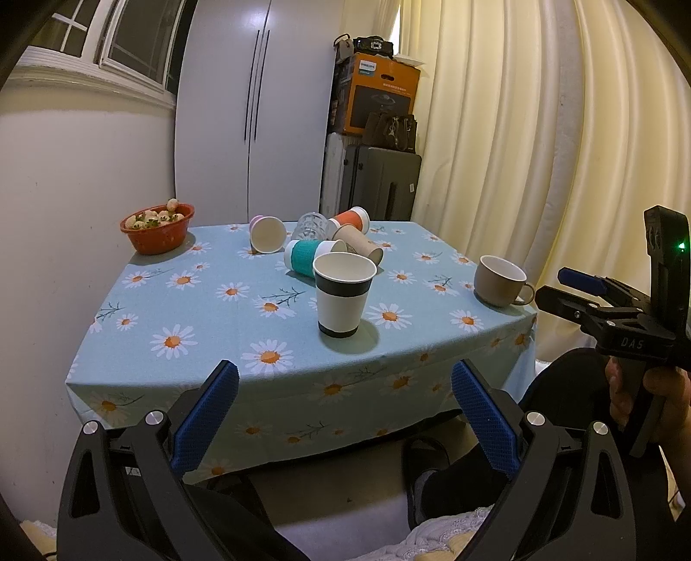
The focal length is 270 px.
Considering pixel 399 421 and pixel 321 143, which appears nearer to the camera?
pixel 399 421

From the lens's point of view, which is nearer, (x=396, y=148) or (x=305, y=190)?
(x=396, y=148)

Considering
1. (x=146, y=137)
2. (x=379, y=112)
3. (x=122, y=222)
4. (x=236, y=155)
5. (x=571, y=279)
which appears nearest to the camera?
(x=571, y=279)

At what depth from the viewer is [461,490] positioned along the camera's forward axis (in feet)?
0.99

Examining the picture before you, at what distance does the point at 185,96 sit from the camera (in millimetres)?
1082

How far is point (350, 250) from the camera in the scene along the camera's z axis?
48.8cm

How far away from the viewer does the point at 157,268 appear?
0.42m

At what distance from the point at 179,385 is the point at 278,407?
0.12 metres

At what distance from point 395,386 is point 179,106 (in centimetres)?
182.6

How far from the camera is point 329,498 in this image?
1.522ft

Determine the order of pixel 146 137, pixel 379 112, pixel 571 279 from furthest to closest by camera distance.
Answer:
pixel 379 112 → pixel 146 137 → pixel 571 279

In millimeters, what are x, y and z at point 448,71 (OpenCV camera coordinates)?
(546, -1164, 995)

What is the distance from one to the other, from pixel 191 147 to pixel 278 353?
163.8 centimetres

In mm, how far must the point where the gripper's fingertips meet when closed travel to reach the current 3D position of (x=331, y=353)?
185

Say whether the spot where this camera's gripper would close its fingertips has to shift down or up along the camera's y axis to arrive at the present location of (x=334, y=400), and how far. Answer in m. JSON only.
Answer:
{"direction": "down", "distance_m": 0.112}

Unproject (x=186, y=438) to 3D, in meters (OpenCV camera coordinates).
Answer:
(-0.050, 0.046, 0.062)

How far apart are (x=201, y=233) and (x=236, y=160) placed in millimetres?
1155

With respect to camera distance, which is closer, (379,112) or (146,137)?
(146,137)

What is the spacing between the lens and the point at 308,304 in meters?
0.39

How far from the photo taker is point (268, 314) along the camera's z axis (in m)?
0.36

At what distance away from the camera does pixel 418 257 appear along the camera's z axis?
0.59m

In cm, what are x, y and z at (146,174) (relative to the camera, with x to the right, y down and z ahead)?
(-98.3, -56.2, 94.0)

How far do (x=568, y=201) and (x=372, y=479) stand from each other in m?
1.06

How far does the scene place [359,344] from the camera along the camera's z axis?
330mm

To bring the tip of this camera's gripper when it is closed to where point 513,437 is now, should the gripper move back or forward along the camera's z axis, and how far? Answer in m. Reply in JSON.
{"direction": "back", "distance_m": 0.071}

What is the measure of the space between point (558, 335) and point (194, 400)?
1146 mm

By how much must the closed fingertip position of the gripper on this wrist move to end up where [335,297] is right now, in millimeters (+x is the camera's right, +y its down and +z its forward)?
(-12, -25, 168)
